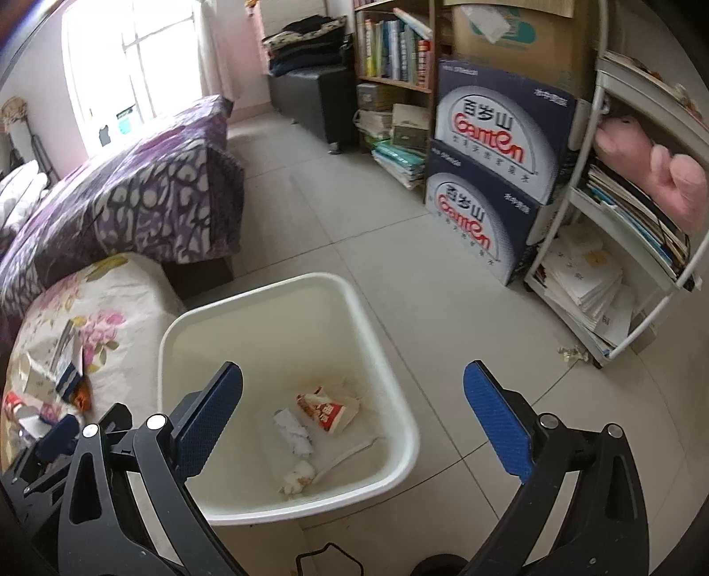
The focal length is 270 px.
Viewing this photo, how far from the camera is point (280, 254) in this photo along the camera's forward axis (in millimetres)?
705

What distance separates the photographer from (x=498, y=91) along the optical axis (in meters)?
0.375

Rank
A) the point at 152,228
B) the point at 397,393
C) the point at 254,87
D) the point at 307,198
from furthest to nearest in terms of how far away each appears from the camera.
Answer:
the point at 254,87 → the point at 307,198 → the point at 152,228 → the point at 397,393

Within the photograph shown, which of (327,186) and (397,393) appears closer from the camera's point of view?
(397,393)

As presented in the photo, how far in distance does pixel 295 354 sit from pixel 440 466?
11.92 inches

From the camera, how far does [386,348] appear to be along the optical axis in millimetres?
518

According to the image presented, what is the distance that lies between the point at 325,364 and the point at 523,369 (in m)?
0.396

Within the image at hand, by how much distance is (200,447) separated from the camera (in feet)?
0.216

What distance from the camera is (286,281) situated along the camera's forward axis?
0.284m

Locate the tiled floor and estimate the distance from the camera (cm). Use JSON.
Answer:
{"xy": [354, 231], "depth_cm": 74.8}

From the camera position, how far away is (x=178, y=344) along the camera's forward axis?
0.831ft

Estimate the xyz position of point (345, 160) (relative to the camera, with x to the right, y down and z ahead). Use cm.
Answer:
(-3.7, -53.9, 105.6)

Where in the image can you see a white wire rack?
(642, 247)

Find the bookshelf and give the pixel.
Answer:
[390, 48]

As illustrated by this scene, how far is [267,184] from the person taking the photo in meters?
0.976

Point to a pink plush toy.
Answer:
[655,173]

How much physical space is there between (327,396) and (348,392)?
35mm

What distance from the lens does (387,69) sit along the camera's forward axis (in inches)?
28.74

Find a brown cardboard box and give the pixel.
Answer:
(523,40)

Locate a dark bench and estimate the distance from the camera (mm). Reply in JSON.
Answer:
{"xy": [314, 92], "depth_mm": 892}

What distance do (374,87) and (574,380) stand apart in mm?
1061

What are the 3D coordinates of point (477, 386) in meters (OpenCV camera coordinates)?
(0.047, 0.037, 0.092)

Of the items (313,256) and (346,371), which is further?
(313,256)
